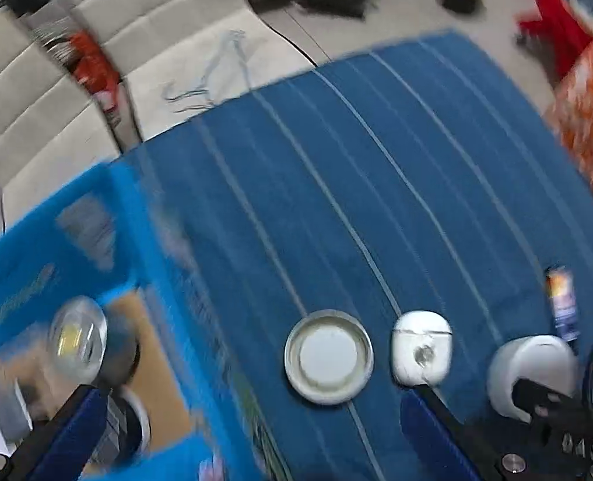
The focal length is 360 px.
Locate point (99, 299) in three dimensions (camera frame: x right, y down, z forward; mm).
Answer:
(-178, 50, 290)

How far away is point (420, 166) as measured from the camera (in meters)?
0.294

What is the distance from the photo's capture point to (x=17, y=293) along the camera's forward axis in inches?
9.83

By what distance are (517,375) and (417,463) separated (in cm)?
9.8

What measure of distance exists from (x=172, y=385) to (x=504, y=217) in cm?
30.9

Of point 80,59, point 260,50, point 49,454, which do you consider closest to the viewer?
point 49,454

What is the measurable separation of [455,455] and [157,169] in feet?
1.084

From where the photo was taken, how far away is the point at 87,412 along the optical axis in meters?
0.083

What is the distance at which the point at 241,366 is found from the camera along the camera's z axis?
258mm

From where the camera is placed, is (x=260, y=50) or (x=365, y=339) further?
(x=260, y=50)

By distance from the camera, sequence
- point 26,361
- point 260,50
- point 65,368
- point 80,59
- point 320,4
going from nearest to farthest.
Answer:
point 65,368 < point 26,361 < point 260,50 < point 80,59 < point 320,4

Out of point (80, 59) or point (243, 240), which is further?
point (80, 59)

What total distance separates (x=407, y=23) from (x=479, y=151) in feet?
4.557

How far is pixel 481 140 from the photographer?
0.296 metres

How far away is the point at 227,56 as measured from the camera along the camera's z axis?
0.770m

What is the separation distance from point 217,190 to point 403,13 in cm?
154.5

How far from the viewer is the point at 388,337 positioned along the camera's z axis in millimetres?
253

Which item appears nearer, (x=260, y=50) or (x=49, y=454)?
(x=49, y=454)

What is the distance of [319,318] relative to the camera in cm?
25.4

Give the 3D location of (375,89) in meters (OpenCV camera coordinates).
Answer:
(0.080, -0.148, 0.324)

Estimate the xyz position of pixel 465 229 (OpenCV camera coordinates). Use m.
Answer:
(0.139, -0.012, 0.272)

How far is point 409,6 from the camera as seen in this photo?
1.357 metres

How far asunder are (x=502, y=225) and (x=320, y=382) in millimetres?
198
